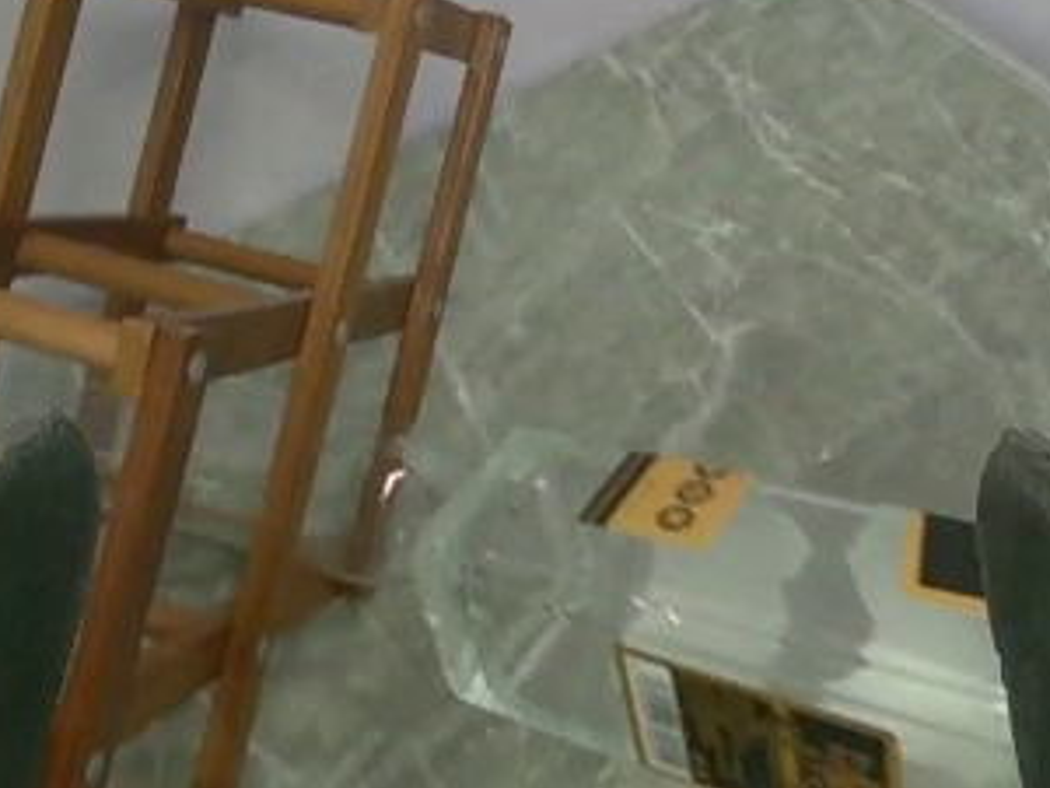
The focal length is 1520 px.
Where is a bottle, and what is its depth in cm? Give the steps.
Location: (726, 625)
Endpoints: (685, 782), (785, 487)
Size in the image = √((785 − 685)² + (782 − 487)²) = 311 px
True size ≈ 7.5 cm
Distance = focal length × true size ÷ size in the image = 1520 × 7.5 ÷ 311 = 36.7 cm
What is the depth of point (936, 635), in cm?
32.7
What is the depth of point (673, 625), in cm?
35.4
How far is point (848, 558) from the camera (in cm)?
35.3
